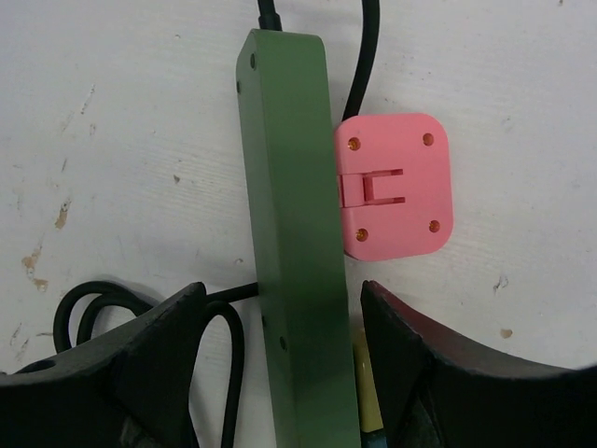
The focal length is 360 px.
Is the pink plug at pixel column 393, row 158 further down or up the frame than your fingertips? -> up
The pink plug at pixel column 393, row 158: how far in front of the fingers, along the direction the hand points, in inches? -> 1.9
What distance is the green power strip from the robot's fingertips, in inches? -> 2.4
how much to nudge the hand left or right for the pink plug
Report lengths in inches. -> 1.9 right
